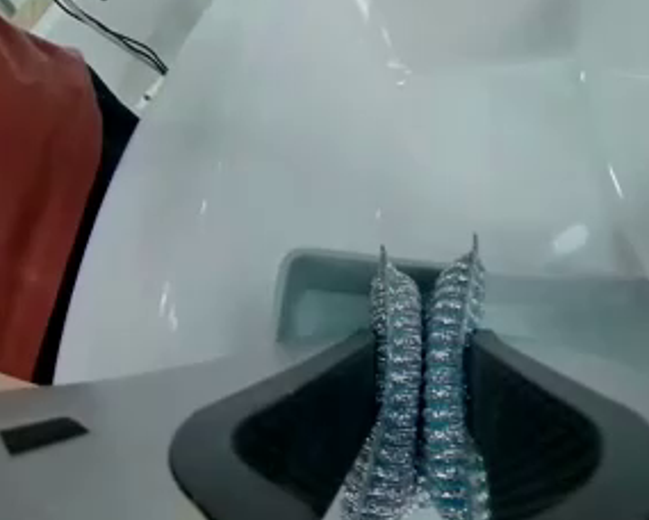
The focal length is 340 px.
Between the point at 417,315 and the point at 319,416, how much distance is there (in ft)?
0.14

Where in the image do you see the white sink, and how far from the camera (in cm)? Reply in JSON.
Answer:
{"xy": [499, 44], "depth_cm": 19.8}

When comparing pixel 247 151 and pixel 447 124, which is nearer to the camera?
pixel 247 151

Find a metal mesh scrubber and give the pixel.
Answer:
(436, 466)

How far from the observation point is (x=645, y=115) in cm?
12.5

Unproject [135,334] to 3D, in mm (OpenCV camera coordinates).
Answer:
(-69, 29, 130)

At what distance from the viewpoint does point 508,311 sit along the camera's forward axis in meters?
0.17

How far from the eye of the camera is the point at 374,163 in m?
0.22

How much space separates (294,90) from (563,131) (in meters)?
0.18

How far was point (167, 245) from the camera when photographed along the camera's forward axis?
14.1 centimetres

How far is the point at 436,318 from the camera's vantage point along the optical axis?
108mm

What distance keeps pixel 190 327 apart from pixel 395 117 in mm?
182

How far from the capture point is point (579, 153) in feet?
0.56

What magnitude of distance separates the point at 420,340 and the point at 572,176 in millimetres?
155

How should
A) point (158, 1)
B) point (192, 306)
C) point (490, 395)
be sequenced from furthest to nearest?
1. point (158, 1)
2. point (192, 306)
3. point (490, 395)

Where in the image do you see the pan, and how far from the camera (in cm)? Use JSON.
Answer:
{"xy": [615, 311], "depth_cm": 14.6}

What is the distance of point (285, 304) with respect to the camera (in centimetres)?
13.5

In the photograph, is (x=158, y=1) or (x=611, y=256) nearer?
(x=611, y=256)

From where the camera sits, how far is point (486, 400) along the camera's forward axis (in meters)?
0.09

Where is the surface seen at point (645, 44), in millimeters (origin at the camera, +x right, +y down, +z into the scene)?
(175, -114, 111)
